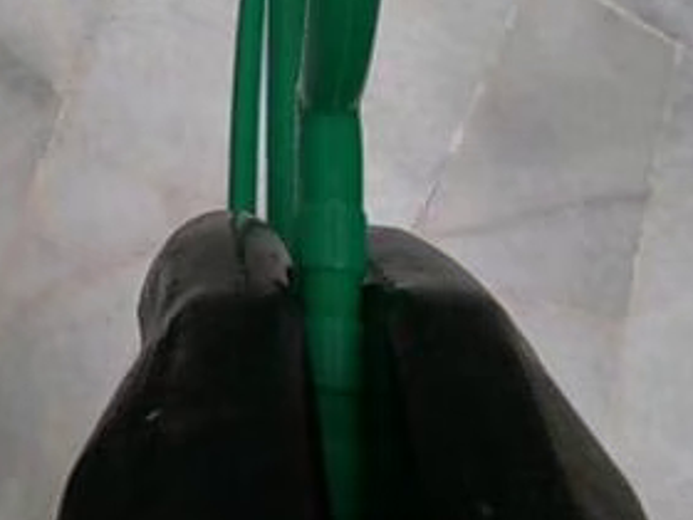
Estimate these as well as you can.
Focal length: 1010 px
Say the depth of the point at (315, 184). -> 8 centimeters
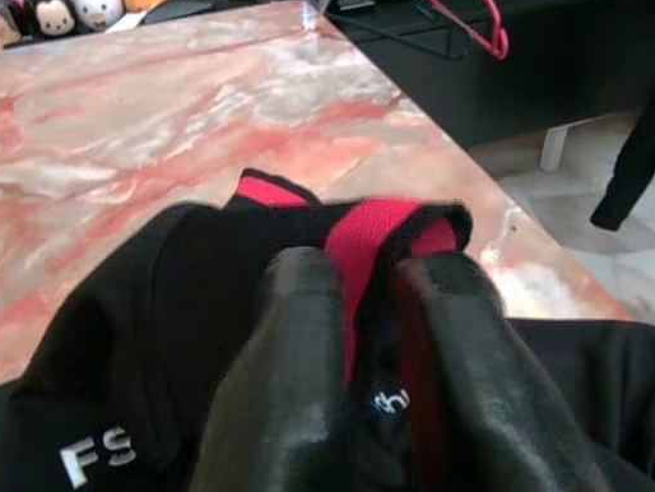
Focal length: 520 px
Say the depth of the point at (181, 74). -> 54 centimeters
